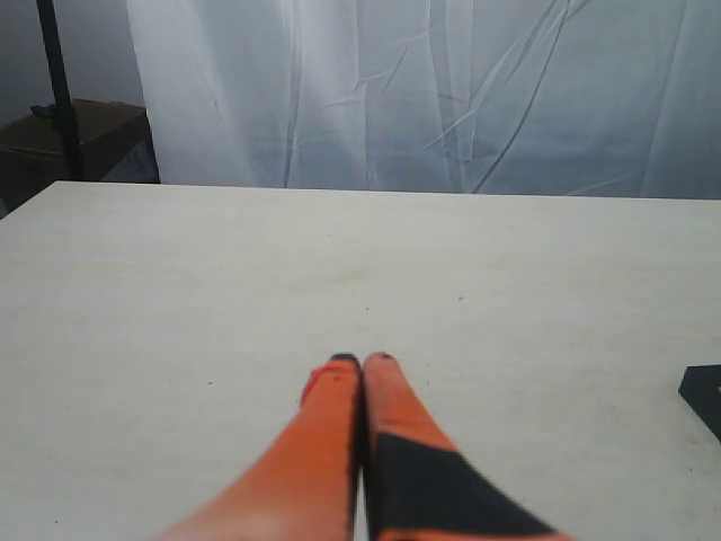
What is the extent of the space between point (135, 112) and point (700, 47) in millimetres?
879

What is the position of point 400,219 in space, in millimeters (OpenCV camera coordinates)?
(49, -31, 643)

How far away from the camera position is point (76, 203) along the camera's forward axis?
26.48 inches

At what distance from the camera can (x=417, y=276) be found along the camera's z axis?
0.532m

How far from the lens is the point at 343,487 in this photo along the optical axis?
0.070 metres

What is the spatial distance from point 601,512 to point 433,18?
2.039 feet

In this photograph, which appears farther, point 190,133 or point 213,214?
point 190,133

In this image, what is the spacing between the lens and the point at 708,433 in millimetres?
366

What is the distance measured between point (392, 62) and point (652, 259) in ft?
1.379

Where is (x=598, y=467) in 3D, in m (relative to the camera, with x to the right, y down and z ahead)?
(0.147, 0.135, 0.342)

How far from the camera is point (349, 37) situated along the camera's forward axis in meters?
0.757

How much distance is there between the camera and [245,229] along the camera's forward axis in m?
0.616

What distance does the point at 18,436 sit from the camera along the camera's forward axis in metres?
0.359

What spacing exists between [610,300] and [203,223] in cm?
42.8

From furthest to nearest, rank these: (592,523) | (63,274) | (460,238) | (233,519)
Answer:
(460,238) → (63,274) → (592,523) → (233,519)

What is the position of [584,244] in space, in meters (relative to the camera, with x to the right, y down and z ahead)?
(0.241, -0.002, 0.595)

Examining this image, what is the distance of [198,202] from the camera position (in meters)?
0.679

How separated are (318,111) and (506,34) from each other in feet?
0.907

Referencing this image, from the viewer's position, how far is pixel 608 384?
0.406 m

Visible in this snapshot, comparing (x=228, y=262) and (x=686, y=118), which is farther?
(x=686, y=118)

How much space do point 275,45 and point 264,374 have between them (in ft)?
1.677

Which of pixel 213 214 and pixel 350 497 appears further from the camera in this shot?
pixel 213 214

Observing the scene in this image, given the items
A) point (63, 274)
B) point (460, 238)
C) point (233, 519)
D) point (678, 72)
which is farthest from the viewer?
point (678, 72)
